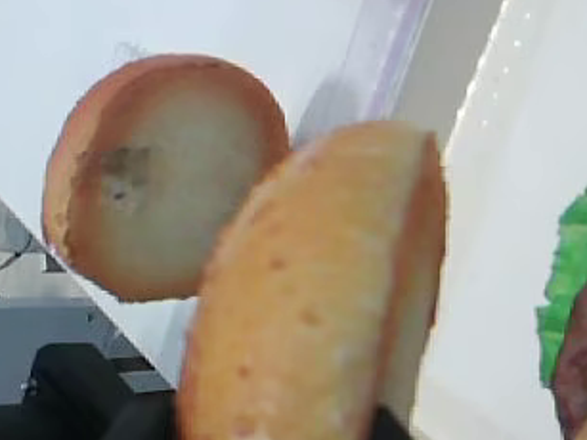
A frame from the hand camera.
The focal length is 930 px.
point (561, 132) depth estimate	28.6 centimetres.
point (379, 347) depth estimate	10.1 centimetres.
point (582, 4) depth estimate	28.4 centimetres.
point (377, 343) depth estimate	10.1 centimetres.
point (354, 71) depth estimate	33.8 centimetres.
